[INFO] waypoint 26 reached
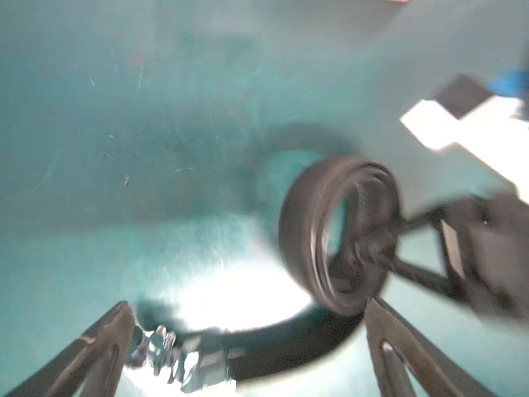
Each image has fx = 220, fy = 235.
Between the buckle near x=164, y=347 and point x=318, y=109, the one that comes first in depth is the buckle near x=164, y=347.
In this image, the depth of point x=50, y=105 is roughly sixteen centimetres.
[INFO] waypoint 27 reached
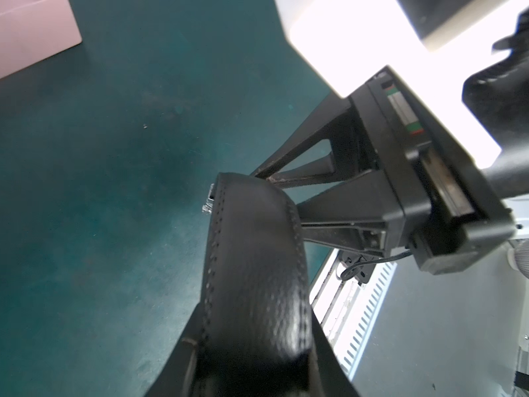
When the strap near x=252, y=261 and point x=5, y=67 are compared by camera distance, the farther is point x=5, y=67.
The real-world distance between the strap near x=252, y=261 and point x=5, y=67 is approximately thirty-nine centimetres.
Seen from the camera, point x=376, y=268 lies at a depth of forty-four centimetres.
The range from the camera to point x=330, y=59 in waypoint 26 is twenty-three centimetres.
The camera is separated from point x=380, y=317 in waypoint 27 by forty-two centimetres.
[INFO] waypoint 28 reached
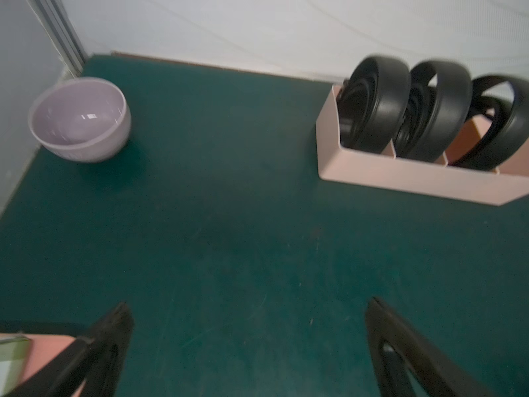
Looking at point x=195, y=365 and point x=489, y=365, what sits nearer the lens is point x=195, y=365.
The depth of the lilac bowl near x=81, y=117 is thirty-one centimetres.
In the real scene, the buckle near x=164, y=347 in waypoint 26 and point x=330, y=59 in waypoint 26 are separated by thirty centimetres, point to point.
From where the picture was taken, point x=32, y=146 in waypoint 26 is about sixteen centimetres away.
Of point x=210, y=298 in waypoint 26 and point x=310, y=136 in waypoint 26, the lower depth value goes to point x=210, y=298 in waypoint 26.
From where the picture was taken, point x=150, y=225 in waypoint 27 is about twenty-eight centimetres away.
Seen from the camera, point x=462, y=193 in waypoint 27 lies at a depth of nine centimetres.
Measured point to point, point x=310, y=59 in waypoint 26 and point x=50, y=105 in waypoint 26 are twenty-four centimetres apart.
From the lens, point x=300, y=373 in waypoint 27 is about seven centimetres away.
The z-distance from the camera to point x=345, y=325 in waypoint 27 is thirty-nine centimetres.
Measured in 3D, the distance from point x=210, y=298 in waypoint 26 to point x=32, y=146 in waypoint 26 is eighteen centimetres.
